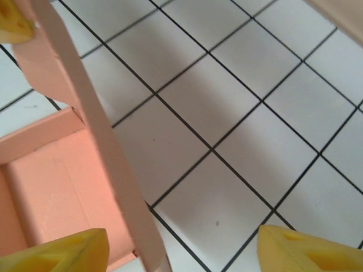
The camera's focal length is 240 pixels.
Q1. How far left or right of the fingertips is the box at pixel (47, 184)?
A1. left: 140 mm

Q2. How far off is the box at pixel (47, 184) from whoever took this picture?
A2. 256 mm

